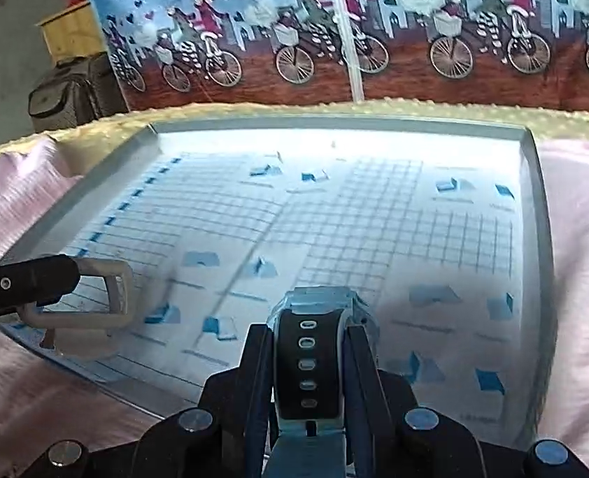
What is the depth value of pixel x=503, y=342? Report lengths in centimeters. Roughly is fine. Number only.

19

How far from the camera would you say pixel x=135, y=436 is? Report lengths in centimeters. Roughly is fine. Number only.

18

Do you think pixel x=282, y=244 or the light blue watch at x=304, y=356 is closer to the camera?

light blue watch at x=304, y=356

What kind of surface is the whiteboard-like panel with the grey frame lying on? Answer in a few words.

Pink and yellow fabric

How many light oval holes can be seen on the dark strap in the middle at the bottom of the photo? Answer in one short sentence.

There are five light oval holes on the dark strap.

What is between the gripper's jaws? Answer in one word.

Watch

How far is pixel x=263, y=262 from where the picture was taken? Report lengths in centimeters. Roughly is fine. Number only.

26

